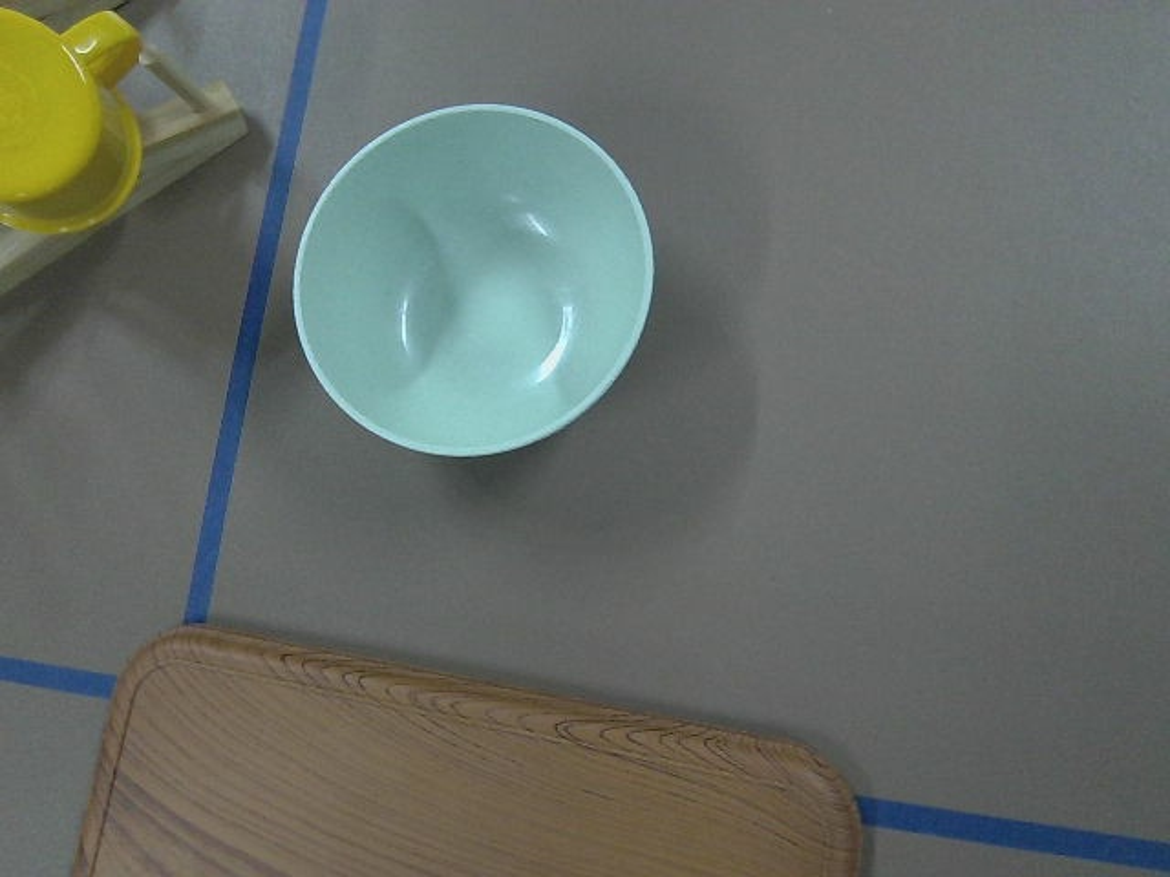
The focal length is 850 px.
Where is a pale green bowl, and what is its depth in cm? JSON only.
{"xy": [472, 282], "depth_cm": 36.4}
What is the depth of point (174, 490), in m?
0.373
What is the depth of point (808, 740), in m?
0.322
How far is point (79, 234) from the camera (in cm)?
39.4
